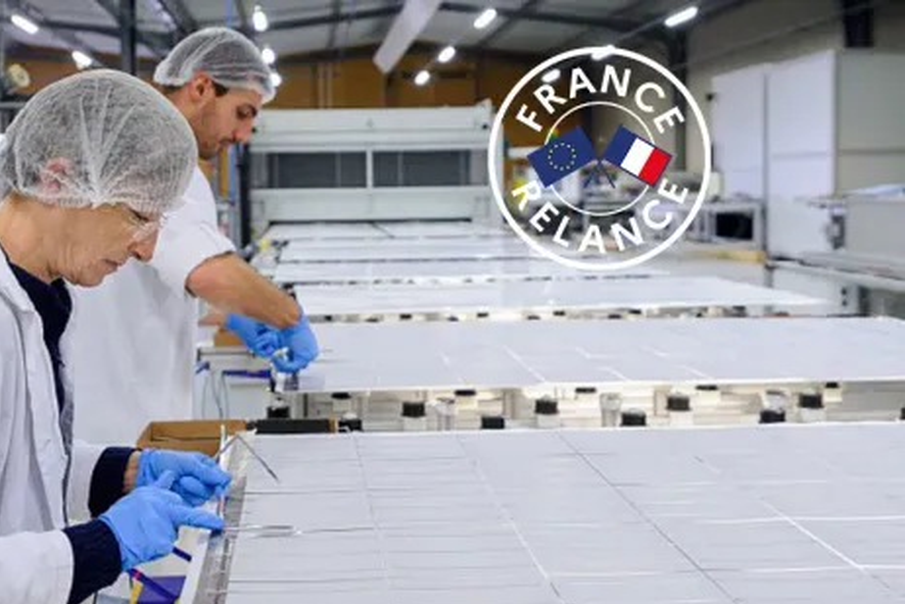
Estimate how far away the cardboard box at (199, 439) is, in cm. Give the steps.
Edge pixels: (143, 430), (246, 430)
True size ≈ 17.9 cm
Size in pixels = 246 - 143 = 103 px
Focal length ≈ 1150 px
Depth = focal length * true size / size in pixels = 1150 * 17.9 / 103 = 199.9 cm
